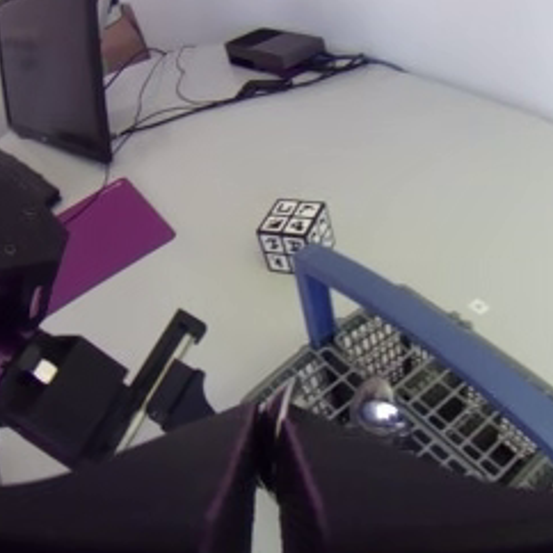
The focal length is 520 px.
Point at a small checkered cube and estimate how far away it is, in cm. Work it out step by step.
Pixel: (298, 222)
Opposite edges: (259, 236), (332, 236)
Size in the image = 332 - 259 = 73 px
True size ≈ 8.3 cm
Distance from the camera = focal length · true size / size in the image = 520 · 8.3 / 73 = 59.1 cm
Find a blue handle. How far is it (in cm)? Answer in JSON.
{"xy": [327, 270], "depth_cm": 26.9}
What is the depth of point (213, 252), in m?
0.655
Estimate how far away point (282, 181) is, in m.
0.734
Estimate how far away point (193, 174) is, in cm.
81.7
